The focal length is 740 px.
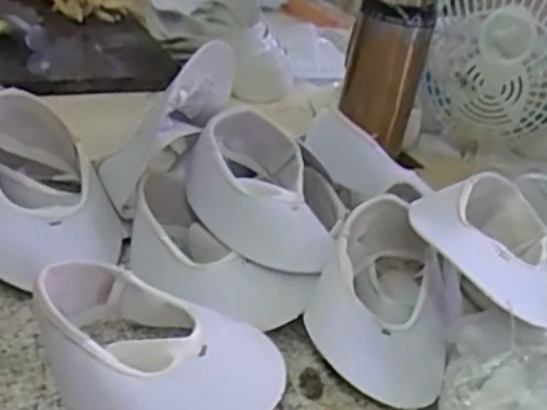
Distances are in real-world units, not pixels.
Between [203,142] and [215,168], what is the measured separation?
0.027m

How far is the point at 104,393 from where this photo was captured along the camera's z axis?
0.430 metres

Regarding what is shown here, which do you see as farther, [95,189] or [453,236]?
[95,189]

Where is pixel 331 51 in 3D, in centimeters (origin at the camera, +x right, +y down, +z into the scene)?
(9.6, -25.1, 122.1)

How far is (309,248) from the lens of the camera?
53.3cm

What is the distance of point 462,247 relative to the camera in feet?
1.642

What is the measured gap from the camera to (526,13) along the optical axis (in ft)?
2.511

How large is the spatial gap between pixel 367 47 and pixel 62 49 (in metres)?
0.392

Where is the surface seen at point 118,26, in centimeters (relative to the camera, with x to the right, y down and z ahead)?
(-20.8, -24.0, 102.1)

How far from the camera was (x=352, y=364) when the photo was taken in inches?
20.23

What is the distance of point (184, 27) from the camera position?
0.906 m

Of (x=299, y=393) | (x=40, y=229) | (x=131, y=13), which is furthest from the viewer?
(x=131, y=13)

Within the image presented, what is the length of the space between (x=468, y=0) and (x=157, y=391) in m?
0.568

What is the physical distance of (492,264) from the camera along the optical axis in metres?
0.488

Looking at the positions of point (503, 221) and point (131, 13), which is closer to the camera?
point (503, 221)

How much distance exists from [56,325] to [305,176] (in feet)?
0.948

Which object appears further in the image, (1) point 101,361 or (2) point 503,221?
(2) point 503,221

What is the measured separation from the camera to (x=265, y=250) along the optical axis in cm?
53.6

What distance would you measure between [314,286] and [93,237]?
183mm

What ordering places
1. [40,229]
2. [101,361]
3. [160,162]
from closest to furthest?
[101,361], [40,229], [160,162]

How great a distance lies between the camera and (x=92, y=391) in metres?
0.431

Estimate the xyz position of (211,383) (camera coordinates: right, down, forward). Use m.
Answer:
(-0.037, 0.106, 0.439)

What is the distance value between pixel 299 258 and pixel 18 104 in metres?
0.245
